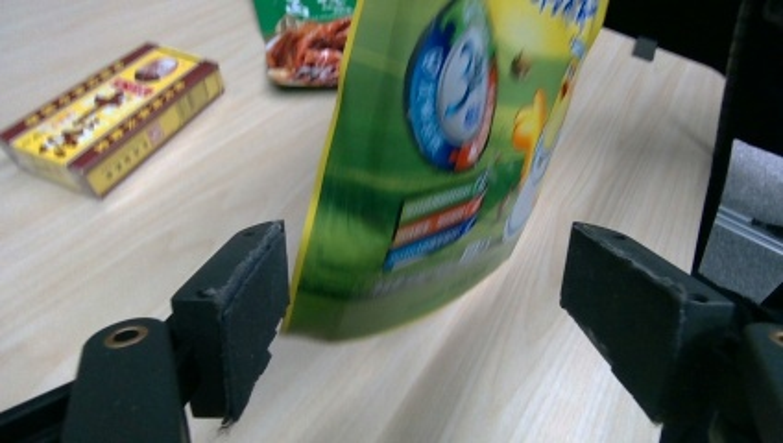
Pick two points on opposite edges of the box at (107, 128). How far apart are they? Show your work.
Physical size ≈ 12.6 cm
Edge pixels: (35, 174), (213, 62)
Size in the image = √((213 − 35)² + (174 − 62)²) = 210 px
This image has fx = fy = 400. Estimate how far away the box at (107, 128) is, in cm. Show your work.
Distance from the camera = focal length × physical size / size in the image = 400 × 12.6 / 210 = 24.0 cm
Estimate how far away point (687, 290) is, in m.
0.07
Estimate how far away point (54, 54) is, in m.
0.30
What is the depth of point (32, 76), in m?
0.29
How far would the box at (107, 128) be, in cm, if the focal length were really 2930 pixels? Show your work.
Distance from the camera = focal length × physical size / size in the image = 2930 × 12.6 / 210 = 175.8 cm
